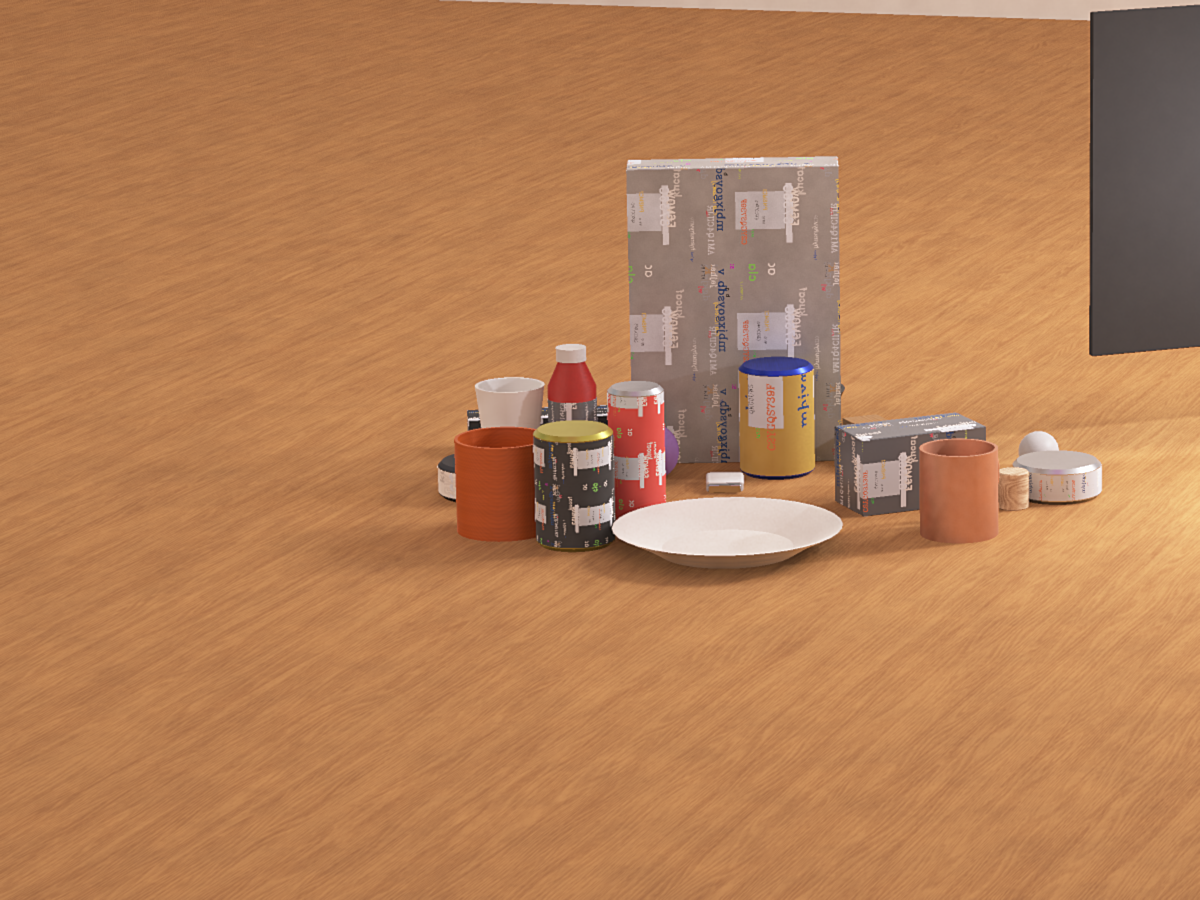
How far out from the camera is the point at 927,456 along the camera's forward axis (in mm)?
3855

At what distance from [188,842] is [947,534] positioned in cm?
102.0

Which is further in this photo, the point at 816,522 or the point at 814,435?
the point at 814,435

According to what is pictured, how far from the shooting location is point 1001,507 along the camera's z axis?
3973 mm

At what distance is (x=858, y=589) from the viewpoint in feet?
12.178

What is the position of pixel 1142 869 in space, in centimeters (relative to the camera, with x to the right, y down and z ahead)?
(38.6, 29.9, 297.1)

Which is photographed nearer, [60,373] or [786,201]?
[786,201]

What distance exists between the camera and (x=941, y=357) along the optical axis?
15.212 ft

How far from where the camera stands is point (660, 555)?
3802 millimetres

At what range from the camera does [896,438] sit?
3955 mm

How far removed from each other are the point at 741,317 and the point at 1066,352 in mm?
627

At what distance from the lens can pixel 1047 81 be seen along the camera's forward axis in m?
6.588

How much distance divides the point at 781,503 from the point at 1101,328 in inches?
16.44

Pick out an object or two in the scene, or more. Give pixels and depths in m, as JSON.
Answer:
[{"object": "box", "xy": [890, 460], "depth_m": 3.958}]

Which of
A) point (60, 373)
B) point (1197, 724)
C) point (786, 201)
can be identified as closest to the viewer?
point (1197, 724)

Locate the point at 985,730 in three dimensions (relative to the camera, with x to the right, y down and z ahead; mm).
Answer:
(305, 222, 3299)

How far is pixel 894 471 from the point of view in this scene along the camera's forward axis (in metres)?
3.962

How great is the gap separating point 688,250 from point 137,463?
60.7 cm
